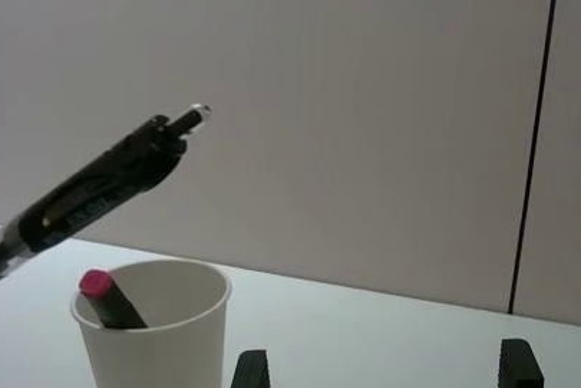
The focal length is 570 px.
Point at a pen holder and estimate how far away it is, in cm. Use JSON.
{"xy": [158, 361], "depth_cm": 30.2}
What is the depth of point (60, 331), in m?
0.487
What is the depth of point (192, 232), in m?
0.610
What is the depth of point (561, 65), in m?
0.452
